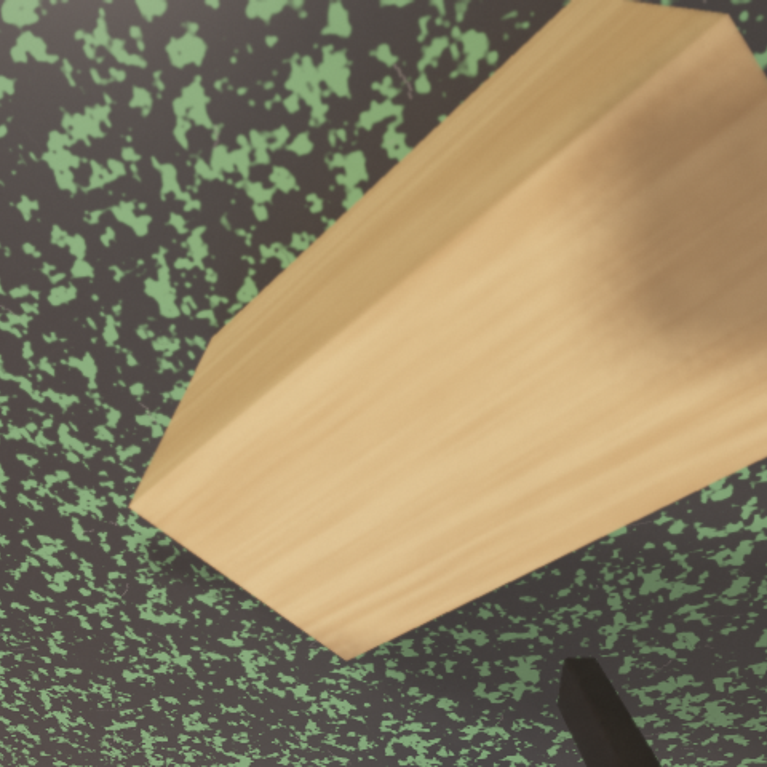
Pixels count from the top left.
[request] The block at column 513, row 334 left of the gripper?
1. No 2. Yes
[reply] 1
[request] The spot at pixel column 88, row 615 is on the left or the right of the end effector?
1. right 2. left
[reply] 2
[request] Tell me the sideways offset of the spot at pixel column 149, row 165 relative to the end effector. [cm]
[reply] Left by 1.6 cm
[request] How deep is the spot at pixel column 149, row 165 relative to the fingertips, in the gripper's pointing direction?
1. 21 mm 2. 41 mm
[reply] 1
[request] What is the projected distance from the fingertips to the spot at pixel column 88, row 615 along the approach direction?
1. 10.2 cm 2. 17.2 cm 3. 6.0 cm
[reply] 3
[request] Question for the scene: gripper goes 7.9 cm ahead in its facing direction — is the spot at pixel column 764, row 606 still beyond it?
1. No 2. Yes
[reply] 1
